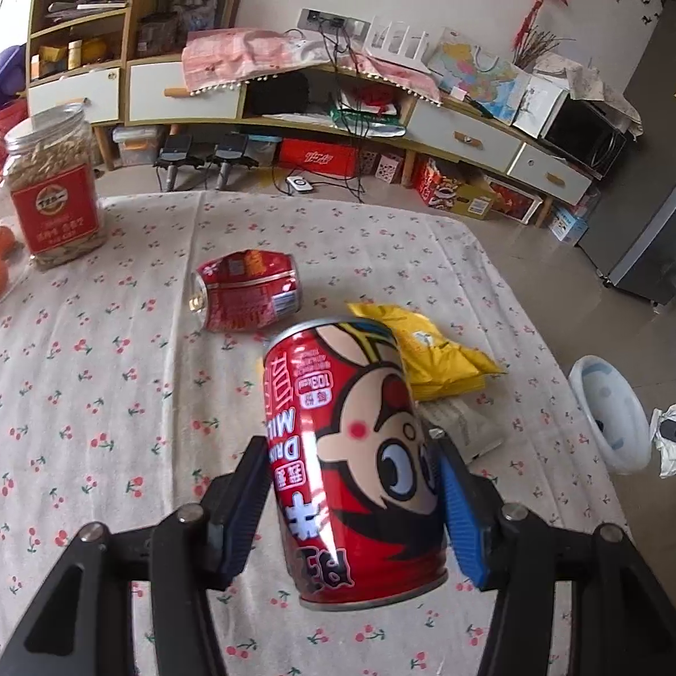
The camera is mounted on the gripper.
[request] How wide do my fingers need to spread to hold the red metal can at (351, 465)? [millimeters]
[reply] I'd estimate 46 mm.
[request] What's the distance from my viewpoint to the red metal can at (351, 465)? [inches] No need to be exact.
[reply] I'd estimate 3 in.
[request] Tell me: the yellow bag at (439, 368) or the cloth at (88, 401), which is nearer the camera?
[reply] Closer: the cloth
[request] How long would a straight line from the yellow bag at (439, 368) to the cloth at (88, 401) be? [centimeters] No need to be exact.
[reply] approx 27 cm
